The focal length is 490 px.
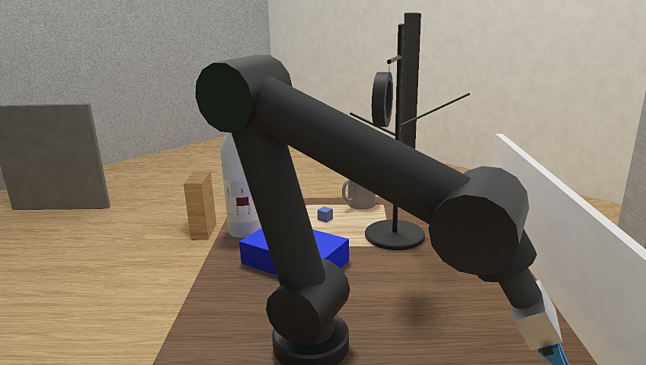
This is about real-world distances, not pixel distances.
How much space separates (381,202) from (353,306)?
535 millimetres

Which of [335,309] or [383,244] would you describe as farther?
[383,244]

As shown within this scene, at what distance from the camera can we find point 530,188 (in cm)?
117.3

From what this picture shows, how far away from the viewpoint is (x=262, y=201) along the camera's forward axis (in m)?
0.748

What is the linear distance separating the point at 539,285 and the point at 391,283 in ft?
1.414

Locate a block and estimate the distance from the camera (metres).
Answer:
(324, 214), 1.324 metres

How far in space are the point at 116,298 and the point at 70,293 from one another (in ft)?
0.855

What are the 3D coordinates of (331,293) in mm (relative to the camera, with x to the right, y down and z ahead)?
(14, 182, 792)

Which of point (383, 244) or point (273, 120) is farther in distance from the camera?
point (383, 244)

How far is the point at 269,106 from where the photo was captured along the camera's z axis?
682 millimetres

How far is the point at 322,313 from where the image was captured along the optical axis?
0.760 metres

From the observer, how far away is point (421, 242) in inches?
47.20

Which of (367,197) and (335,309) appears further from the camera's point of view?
(367,197)

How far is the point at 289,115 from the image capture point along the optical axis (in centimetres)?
66.9

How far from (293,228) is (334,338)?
0.215 meters

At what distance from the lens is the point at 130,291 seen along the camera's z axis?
246.7cm

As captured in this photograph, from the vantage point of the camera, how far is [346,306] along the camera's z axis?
966mm

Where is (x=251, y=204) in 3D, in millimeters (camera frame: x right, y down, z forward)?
(-183, 57, 1237)
